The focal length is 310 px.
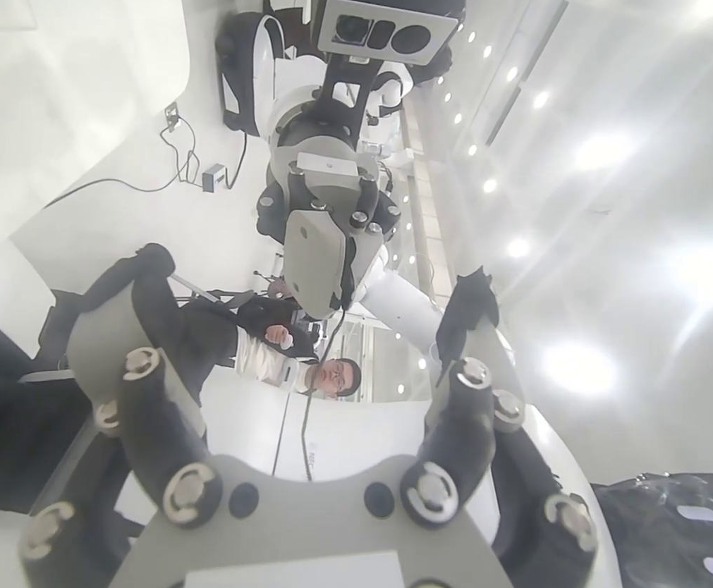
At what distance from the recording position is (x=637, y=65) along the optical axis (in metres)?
3.710

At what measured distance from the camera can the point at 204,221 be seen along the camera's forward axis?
2070mm

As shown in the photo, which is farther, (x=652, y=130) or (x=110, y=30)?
(x=652, y=130)

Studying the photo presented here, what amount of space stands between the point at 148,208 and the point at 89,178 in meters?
0.387

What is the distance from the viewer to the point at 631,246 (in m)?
3.692

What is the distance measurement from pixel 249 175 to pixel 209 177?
850mm

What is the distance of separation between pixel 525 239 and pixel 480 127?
7.876 feet

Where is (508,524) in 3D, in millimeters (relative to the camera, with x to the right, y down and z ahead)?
(30, 47, 71)

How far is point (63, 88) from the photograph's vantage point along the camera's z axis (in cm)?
24.5

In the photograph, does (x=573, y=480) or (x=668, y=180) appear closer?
(x=573, y=480)

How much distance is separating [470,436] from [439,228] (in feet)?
21.003

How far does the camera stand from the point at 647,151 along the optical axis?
364.7 cm

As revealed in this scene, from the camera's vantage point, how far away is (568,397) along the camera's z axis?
13.345 feet

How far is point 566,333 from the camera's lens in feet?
13.655

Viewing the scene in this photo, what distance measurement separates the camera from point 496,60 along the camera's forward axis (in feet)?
17.677

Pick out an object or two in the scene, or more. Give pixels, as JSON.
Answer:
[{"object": "zip tie", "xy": [305, 433]}]

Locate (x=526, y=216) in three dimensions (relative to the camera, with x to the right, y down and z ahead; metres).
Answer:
(2.393, -1.147, 4.798)

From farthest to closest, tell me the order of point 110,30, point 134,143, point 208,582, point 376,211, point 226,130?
1. point 226,130
2. point 134,143
3. point 110,30
4. point 376,211
5. point 208,582
